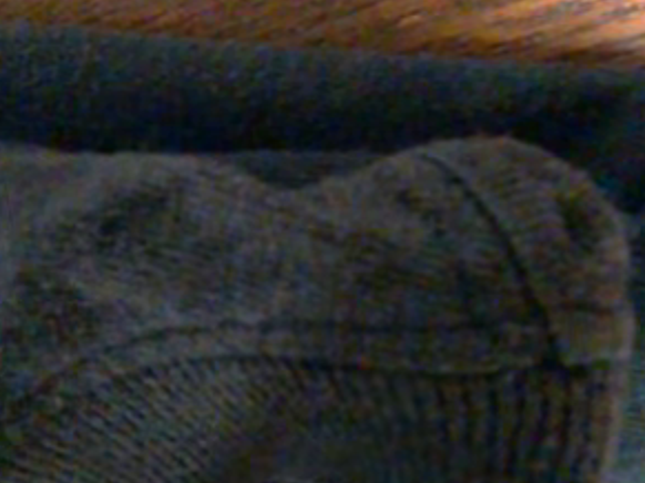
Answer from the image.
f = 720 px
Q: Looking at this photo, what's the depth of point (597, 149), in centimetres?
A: About 7.3 centimetres
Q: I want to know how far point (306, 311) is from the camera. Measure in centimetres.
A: About 6.4 centimetres
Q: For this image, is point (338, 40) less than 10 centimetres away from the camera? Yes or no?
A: Yes
